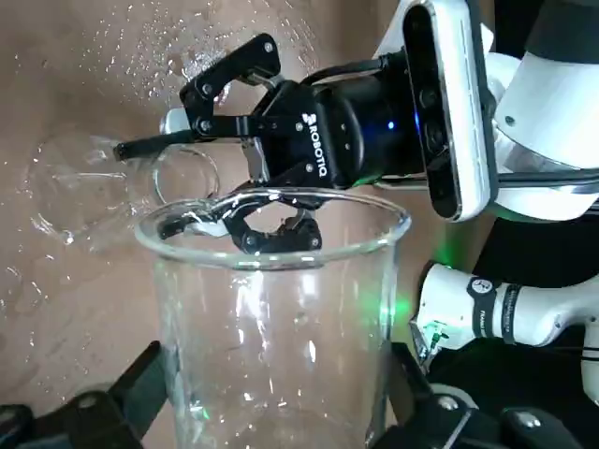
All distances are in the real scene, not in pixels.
What is the distance between the point at (129, 347) and the point at (153, 320), measured point to point? Use a full sentence. The point at (153, 320) lies at a distance from the point at (129, 347) of about 2.9 centimeters.
Depth of the point at (383, 86) minus depth of the point at (345, 306)? Use a full sentence. The point at (383, 86) is farther from the camera than the point at (345, 306) by 10.2 centimeters.
Estimate depth: the point at (528, 156). Use a full sentence. Measured from the camera, the point at (528, 156) is 25.7 centimeters away.
So how far away from us is the point at (129, 347) in this picture? Tell me briefly. The depth of the point at (129, 347) is 31.3 centimeters.
The point at (258, 253) is how far from the camera? Use a full sentence. From where the picture was taken, the point at (258, 253) is about 20.8 centimeters away.
